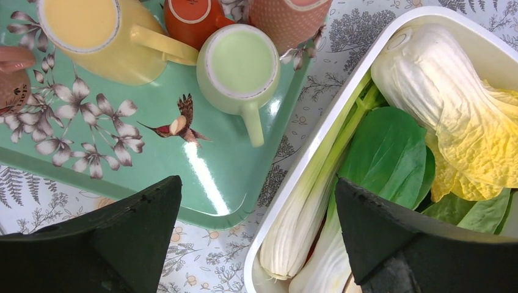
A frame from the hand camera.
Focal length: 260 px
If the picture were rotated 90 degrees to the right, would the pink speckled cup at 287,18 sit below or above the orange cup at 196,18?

Below

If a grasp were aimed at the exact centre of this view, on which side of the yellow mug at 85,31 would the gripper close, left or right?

Right

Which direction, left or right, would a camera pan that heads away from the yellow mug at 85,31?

Right

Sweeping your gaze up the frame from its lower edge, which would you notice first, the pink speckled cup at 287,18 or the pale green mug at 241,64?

The pale green mug

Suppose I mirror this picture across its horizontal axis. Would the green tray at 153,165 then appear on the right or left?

Left

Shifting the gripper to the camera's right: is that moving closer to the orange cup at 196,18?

No

